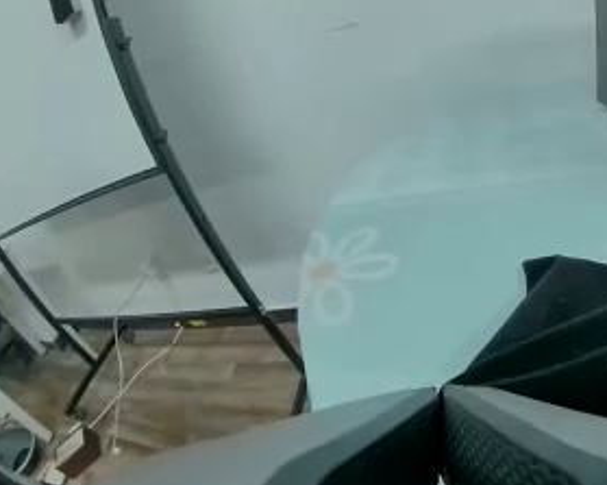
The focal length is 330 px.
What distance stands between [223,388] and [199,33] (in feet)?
4.018

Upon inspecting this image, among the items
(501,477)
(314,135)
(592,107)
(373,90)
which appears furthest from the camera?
(314,135)

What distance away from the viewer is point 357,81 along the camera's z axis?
757mm

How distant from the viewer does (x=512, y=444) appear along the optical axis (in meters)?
0.060

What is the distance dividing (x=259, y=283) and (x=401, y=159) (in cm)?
91.8

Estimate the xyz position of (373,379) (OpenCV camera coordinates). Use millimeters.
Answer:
(44, 97, 222)

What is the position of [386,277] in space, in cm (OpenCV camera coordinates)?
(7.4, 3.3, 30.0)

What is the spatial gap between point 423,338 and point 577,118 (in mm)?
488

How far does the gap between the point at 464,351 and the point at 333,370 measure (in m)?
0.097

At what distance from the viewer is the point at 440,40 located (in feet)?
2.039

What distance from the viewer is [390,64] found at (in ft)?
2.297

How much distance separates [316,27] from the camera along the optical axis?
720 millimetres

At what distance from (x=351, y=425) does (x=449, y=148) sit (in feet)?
1.602

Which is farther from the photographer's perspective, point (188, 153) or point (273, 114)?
point (188, 153)

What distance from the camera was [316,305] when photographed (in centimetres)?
30.9

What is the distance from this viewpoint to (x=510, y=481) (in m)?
0.060

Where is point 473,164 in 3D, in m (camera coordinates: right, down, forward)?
(0.230, -0.112, 0.407)

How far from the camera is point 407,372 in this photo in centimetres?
21.3

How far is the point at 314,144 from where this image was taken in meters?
0.900

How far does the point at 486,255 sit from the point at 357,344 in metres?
0.140

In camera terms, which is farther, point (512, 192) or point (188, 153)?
point (188, 153)

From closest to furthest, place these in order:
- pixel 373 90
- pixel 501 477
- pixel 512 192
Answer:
1. pixel 501 477
2. pixel 512 192
3. pixel 373 90
